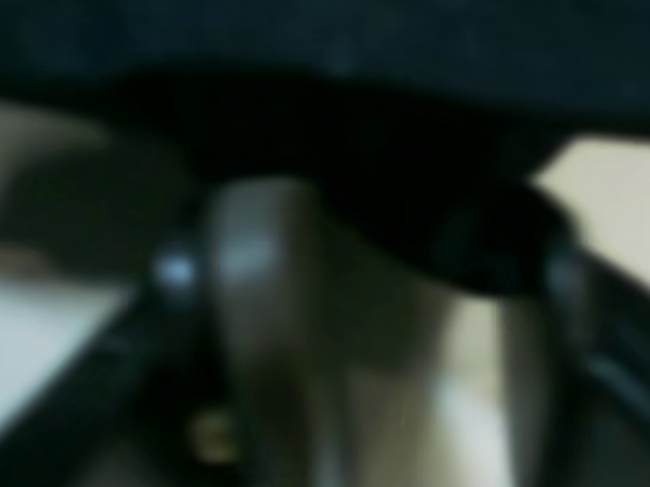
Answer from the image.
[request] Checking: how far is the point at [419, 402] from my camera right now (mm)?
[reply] It's about 129mm away.
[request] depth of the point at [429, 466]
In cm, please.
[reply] I'd estimate 12.8cm.
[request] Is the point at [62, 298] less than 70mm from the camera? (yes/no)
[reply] No.
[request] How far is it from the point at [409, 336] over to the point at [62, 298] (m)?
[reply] Best guess: 0.059m.
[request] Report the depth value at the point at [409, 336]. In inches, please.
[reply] That's 5.1in.
